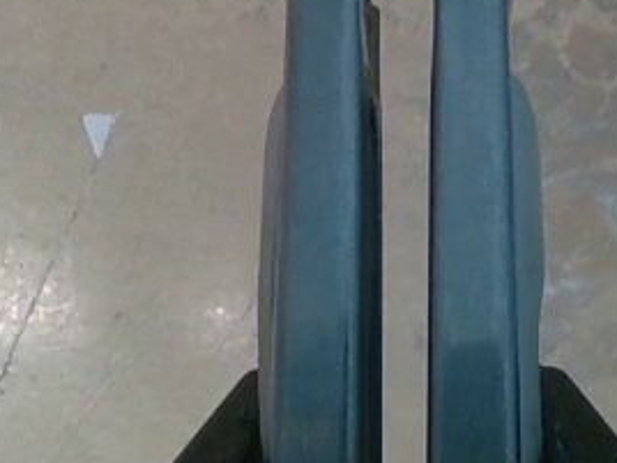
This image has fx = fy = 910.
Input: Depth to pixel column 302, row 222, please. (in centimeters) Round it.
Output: 8 cm
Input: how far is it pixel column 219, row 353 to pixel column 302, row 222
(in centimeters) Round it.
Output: 24 cm
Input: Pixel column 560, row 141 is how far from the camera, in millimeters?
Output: 310 mm
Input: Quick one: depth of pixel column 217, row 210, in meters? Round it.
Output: 0.29 m
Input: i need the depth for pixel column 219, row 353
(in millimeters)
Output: 311 mm
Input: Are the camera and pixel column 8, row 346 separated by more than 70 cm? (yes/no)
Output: no
